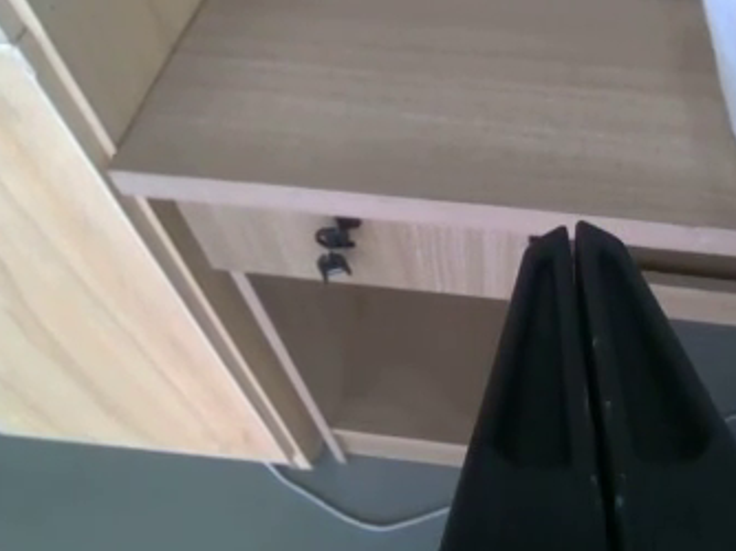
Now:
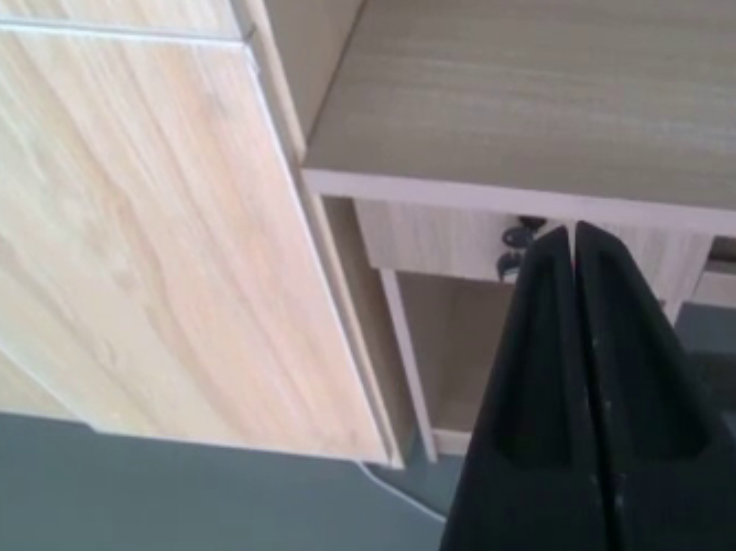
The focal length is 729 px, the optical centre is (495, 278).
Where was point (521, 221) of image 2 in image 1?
[336, 222]
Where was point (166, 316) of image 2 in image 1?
[28, 317]
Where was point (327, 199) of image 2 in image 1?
[152, 201]
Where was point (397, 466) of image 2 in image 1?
[304, 467]
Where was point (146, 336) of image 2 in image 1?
[15, 337]
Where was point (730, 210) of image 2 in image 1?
[530, 209]
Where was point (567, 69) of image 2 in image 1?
[389, 68]
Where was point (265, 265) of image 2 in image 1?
[105, 266]
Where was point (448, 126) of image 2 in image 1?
[260, 127]
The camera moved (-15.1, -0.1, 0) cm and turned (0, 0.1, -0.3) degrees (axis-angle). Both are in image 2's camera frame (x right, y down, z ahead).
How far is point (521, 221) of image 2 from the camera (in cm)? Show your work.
In image 1: (336, 222)
Lens distortion: small
With the camera's turn undone = (336, 222) rotated by (0, -0.1, 0.3) degrees = (335, 221)
Disparity in x = 335 - 521 = -186 px
Pixels from centre = 335 - 495 = -160 px
Depth = (focal length * move right - pixels from centre * move ahead) / disparity = (729 * (-15.1) - (-160) * 0) / (-186) = (-11007.9 - 0) / (-186) = -11007.9 / (-186) = 59.2 cm
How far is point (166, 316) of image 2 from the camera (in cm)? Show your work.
In image 1: (28, 317)
Lens distortion: small
With the camera's turn undone = (28, 317) rotated by (0, -0.1, 0.3) degrees = (26, 315)
Disparity in x = 26 - 166 = -140 px
Pixels from centre = 26 - 495 = -469 px
Depth = (focal length * move right - pixels from centre * move ahead) / disparity = (729 * (-15.1) - (-469) * 0) / (-140) = (-11007.9 - 0) / (-140) = -11007.9 / (-140) = 78.6 cm
